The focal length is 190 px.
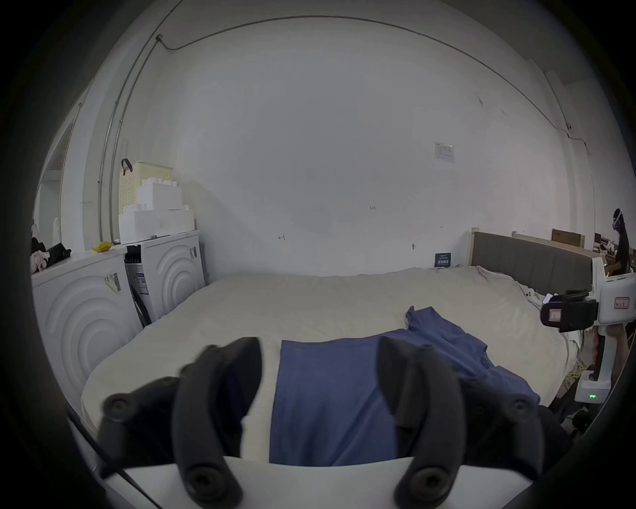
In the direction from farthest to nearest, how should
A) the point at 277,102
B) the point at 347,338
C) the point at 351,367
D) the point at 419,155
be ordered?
the point at 419,155 > the point at 277,102 > the point at 347,338 > the point at 351,367

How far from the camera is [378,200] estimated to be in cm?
126.7

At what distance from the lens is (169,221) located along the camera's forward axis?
89.1cm

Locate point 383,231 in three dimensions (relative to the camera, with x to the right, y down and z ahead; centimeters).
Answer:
(47.4, -17.5, 130.8)

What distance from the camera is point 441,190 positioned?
125.6 cm

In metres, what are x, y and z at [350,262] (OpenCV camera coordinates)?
(0.229, 0.051, 1.340)

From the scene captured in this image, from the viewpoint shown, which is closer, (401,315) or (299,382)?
(299,382)

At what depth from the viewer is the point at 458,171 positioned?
1.222 metres

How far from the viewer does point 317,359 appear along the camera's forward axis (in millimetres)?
477

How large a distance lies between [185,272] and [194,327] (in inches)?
22.17

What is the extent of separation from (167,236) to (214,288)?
1.337 ft

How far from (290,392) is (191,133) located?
1805mm

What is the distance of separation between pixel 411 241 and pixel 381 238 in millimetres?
258

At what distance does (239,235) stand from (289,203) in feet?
1.425

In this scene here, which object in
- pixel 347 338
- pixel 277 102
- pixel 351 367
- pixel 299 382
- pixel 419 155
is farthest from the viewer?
pixel 419 155

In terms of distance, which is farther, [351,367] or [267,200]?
[267,200]

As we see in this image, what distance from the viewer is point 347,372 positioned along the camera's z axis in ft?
1.380

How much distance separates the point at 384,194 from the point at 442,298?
817mm

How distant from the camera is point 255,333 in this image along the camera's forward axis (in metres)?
0.587

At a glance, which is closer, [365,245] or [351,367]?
[351,367]

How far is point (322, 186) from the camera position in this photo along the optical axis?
4.063 ft

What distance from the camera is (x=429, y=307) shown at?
701mm

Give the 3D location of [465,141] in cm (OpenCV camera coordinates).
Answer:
(135.6, -105.2, 116.1)
